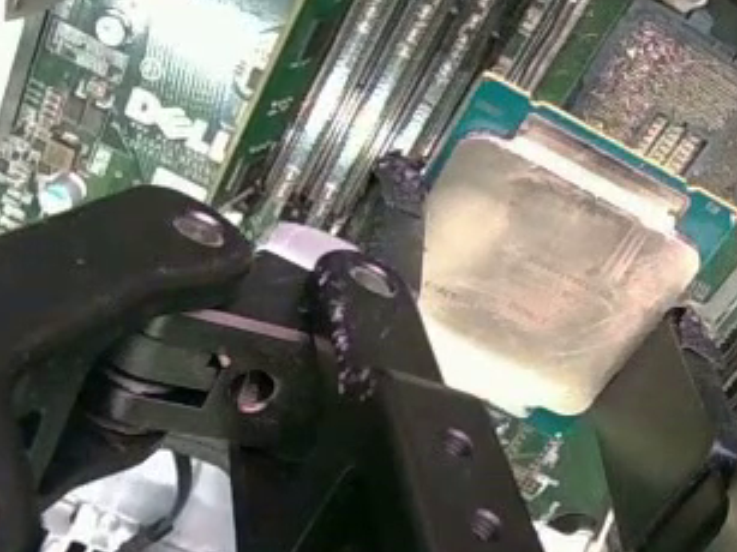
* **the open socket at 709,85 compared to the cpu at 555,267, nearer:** the cpu
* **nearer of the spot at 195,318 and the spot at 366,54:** the spot at 195,318
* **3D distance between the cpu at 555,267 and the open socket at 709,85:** 85 millimetres
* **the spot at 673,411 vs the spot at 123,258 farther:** the spot at 673,411
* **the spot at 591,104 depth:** 211 millimetres
